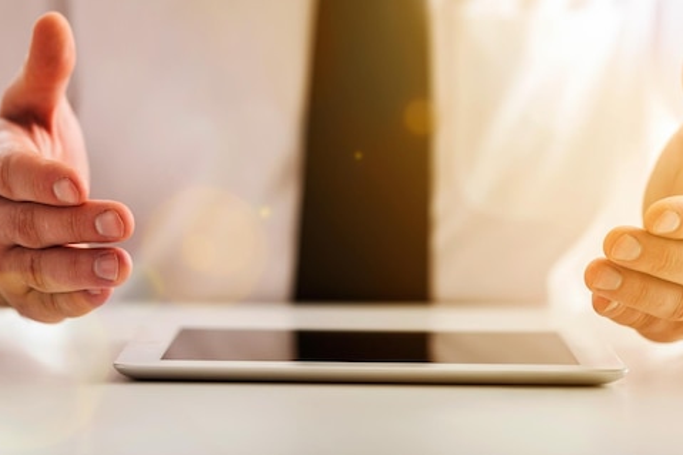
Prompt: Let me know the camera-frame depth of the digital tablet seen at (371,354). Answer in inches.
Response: Its depth is about 24.9 inches.

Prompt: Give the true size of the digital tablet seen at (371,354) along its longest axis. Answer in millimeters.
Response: I'd say 240 millimeters.

